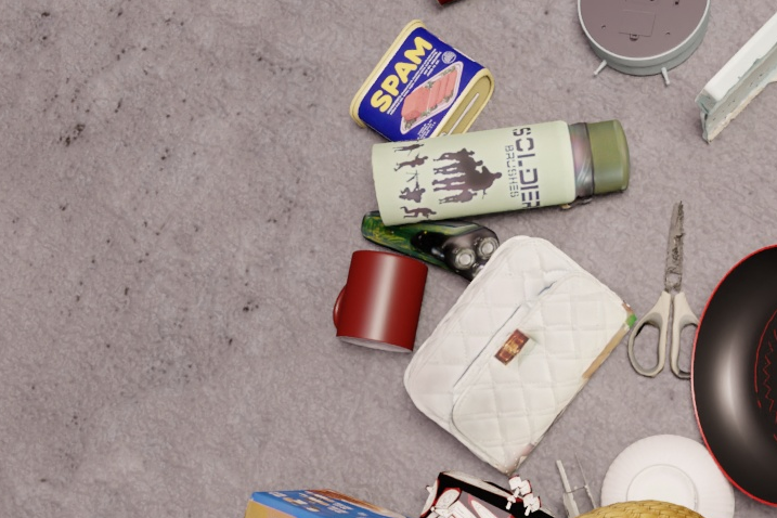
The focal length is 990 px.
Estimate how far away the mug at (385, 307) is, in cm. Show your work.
Edge pixels: (387, 252), (370, 348)
Actual size across the view ≈ 9.3 cm
Size in pixels = √((387 - 370)² + (348 - 252)²) = 97 px
Distance from the camera = focal length · actual size / size in pixels = 990 · 9.3 / 97 = 94.9 cm
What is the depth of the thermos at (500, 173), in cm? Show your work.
Edge pixels: (373, 186), (629, 155)
Actual size across the view ≈ 23.7 cm
Size in pixels = √((629 - 373)² + (186 - 155)²) = 258 px
Distance from the camera = focal length · actual size / size in pixels = 990 · 23.7 / 258 = 90.9 cm
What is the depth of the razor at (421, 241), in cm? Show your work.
Edge pixels: (368, 212), (489, 258)
Actual size across the view ≈ 12.3 cm
Size in pixels = √((489 - 368)² + (258 - 212)²) = 129 px
Distance from the camera = focal length · actual size / size in pixels = 990 · 12.3 / 129 = 94.4 cm
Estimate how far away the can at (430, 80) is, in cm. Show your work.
Edge pixels: (455, 49), (389, 141)
Actual size across the view ≈ 11.1 cm
Size in pixels = √((455 - 389)² + (141 - 49)²) = 113 px
Distance from the camera = focal length · actual size / size in pixels = 990 · 11.1 / 113 = 97.2 cm
